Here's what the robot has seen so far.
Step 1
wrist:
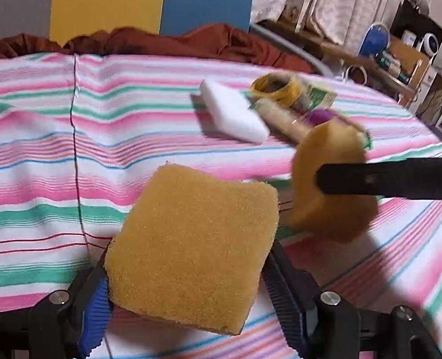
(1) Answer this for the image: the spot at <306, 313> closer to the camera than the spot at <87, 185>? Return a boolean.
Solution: true
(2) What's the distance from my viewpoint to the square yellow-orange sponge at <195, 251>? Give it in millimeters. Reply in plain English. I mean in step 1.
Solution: It's 107 mm away.
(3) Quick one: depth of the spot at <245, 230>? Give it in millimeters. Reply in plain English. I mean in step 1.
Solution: Maybe 116 mm.
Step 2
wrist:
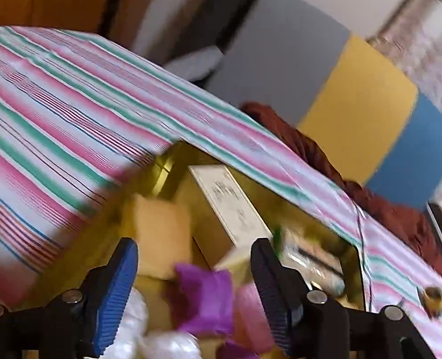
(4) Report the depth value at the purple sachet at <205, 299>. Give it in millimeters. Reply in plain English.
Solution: Roughly 202 mm from the viewpoint.
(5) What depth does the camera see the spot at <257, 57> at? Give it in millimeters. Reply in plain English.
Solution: Roughly 957 mm from the viewpoint.
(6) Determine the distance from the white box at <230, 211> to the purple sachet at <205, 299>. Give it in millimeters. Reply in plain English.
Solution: Approximately 94 mm.
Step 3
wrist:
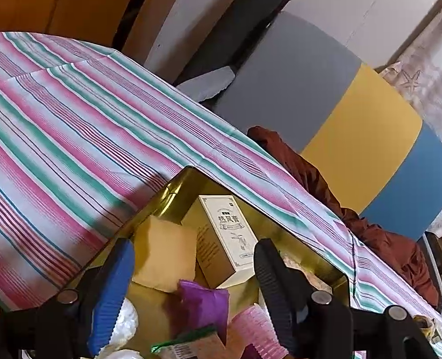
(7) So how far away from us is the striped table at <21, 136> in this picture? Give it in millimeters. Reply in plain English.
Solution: I'd estimate 279 mm.
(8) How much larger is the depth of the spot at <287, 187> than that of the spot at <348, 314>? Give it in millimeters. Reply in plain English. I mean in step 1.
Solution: Depth difference is 176 mm.
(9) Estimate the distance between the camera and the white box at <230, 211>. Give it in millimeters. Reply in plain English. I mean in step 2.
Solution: It's 267 mm away.
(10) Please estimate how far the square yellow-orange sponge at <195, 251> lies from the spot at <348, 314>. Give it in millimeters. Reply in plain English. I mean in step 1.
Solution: Somewhere around 63 mm.
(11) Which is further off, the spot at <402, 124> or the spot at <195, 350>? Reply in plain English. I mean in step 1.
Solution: The farther one is the spot at <402, 124>.
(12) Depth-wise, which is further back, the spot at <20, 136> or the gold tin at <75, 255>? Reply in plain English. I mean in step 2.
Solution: The spot at <20, 136> is farther.
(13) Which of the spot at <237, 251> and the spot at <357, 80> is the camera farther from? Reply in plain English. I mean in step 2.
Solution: It would be the spot at <357, 80>.
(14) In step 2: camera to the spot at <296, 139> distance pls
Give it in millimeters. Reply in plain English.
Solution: It's roughly 653 mm from the lens.
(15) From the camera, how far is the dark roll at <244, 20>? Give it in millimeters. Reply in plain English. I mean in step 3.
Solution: Roughly 1011 mm.
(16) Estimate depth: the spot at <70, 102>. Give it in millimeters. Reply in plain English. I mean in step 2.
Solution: Depth: 345 mm.
